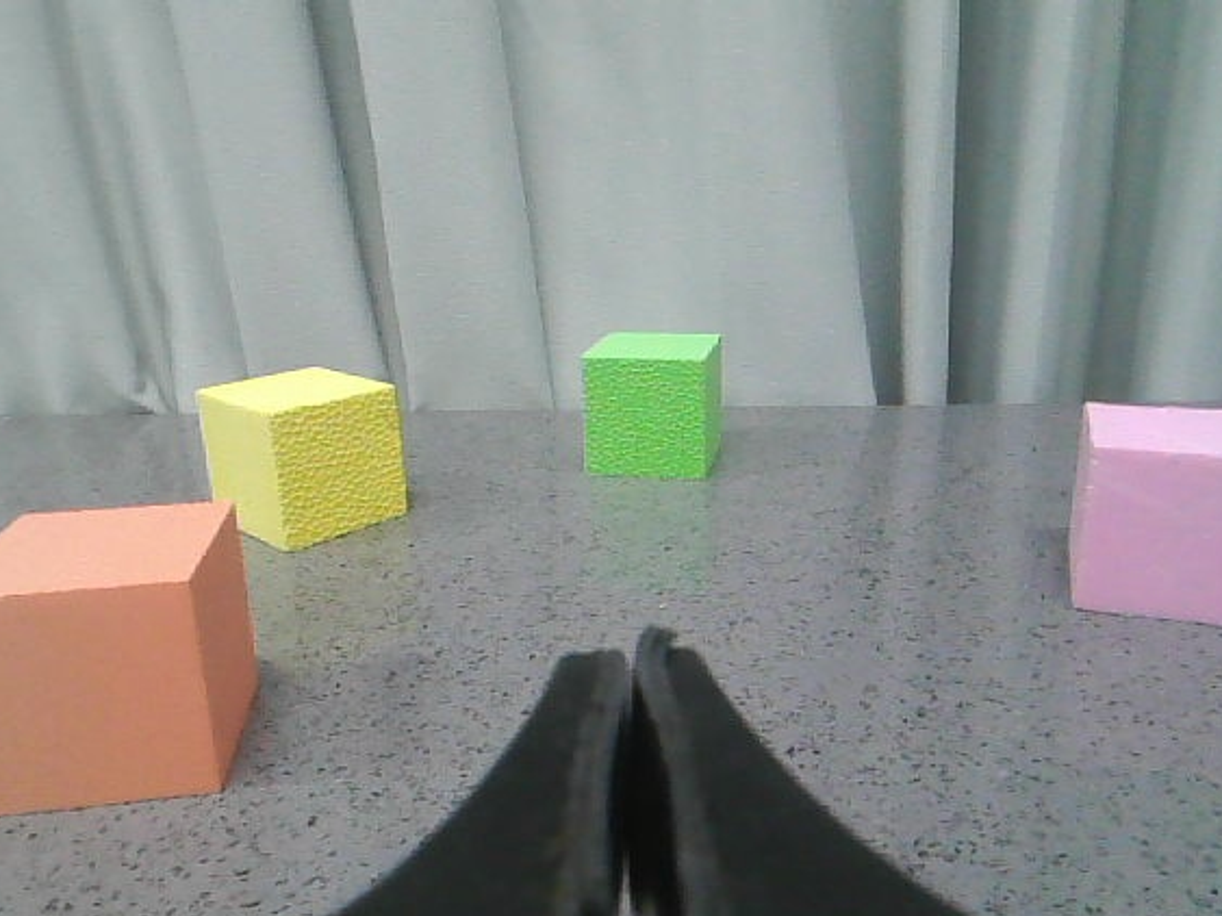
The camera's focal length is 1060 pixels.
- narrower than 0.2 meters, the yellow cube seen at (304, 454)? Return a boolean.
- True
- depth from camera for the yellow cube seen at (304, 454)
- ~0.440 meters.
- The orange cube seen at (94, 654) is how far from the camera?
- ~0.268 meters.
